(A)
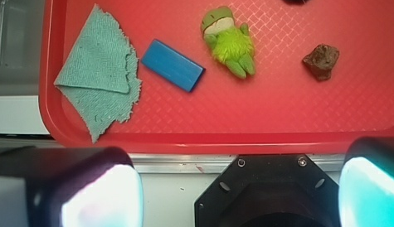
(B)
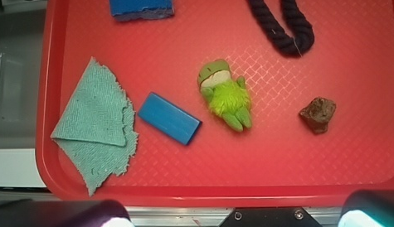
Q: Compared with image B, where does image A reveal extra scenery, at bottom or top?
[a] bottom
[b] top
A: a
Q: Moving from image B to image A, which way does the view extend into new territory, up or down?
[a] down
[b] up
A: a
